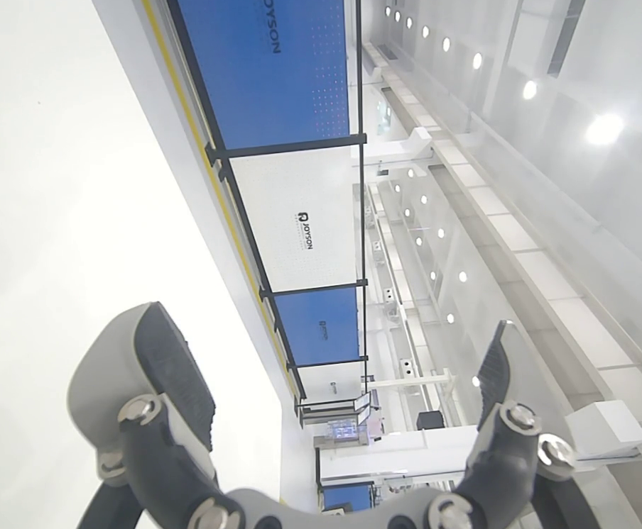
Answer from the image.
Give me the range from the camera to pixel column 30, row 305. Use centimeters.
Looks like 22.5 cm.

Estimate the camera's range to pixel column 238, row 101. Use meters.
About 2.130 m.

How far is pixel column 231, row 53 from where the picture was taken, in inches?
Roughly 78.7 in.

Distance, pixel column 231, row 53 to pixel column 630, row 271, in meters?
roughly 3.449 m

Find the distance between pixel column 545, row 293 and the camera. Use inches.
That's 125.9 in.

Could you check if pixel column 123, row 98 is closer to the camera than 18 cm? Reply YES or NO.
NO

